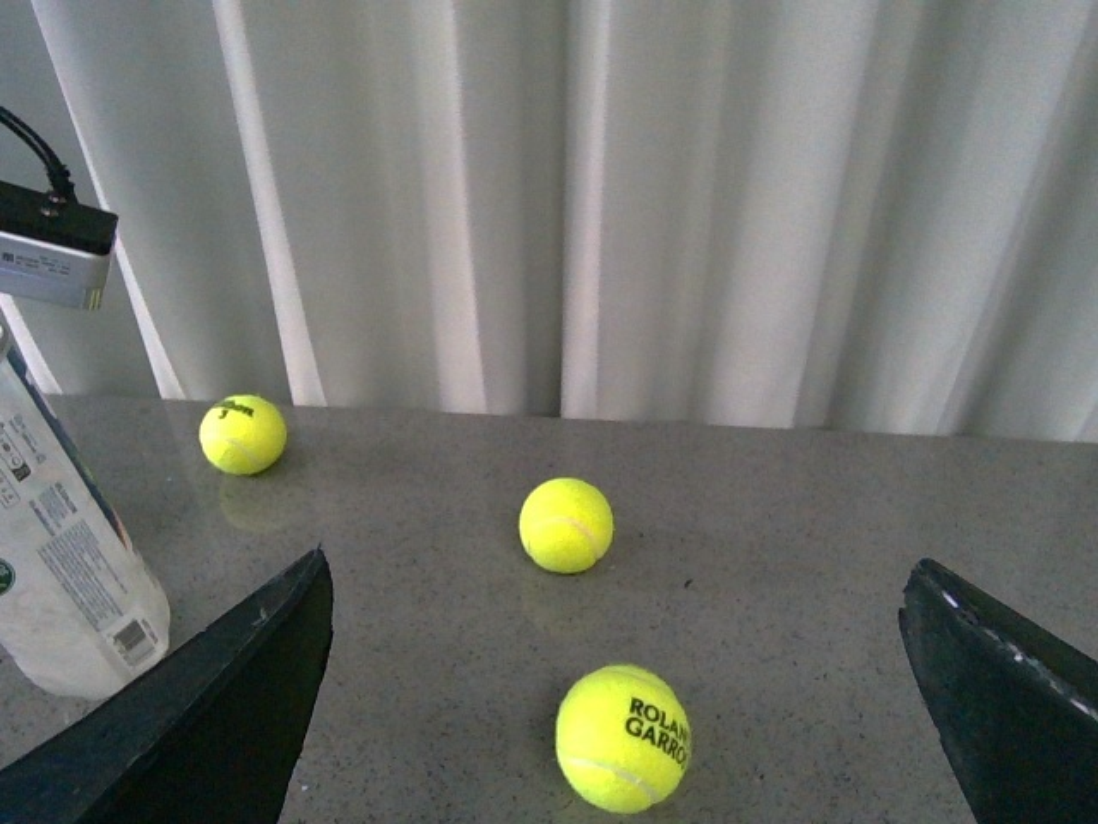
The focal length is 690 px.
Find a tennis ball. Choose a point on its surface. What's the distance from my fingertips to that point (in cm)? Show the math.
Where the fingertips would meet: pixel (603, 574), depth ≈ 10.0 cm
Tennis ball: pixel (623, 730), depth ≈ 32.0 cm
Forward = object depth − fingertip depth = 32.0 − 10.0 = 22.0 cm
Right of the fingertips ≈ 2.7 cm
Down from the fingertips ≈ 12.3 cm
Total distance = √(forward² + right² + down²) = √(22.0² + 2.7² + 12.3²) = 25.3 cm
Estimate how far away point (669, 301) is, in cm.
65.7
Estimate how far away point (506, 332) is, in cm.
66.9
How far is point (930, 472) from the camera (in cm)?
62.5
